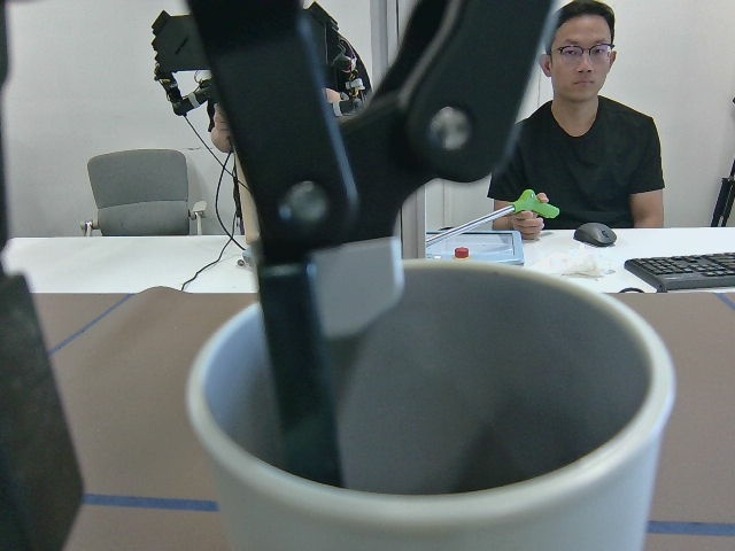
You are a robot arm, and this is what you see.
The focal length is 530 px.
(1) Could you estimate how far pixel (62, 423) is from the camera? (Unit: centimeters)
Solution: 8 centimeters
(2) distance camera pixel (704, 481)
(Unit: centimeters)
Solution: 37 centimeters
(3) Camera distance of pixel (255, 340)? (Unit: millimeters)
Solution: 129 millimeters
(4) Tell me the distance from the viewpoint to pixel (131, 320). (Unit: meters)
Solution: 0.68 meters
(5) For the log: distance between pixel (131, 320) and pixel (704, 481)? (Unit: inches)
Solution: 25 inches
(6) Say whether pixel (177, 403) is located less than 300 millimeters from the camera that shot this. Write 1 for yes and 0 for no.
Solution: 0
